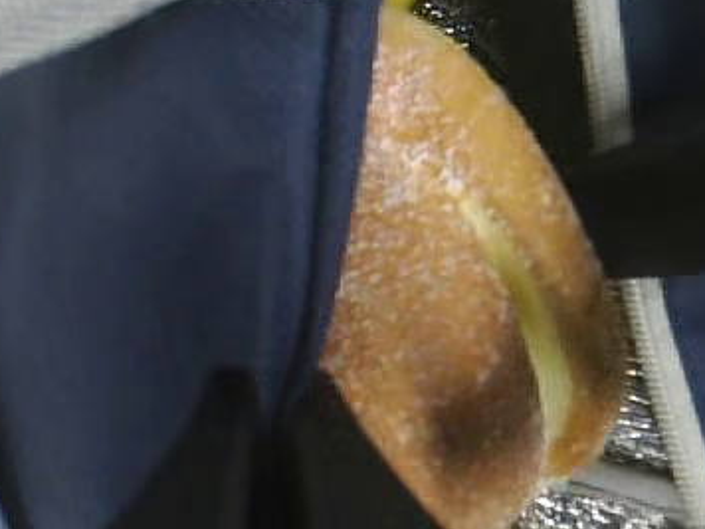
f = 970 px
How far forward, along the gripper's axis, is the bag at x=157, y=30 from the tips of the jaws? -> 25 mm.
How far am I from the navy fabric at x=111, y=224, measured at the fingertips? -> 39 mm.
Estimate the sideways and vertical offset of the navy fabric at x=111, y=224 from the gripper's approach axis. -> Left by 22 mm; up by 24 mm.
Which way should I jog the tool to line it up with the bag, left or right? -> Left.
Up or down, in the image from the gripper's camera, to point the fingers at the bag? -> Up.
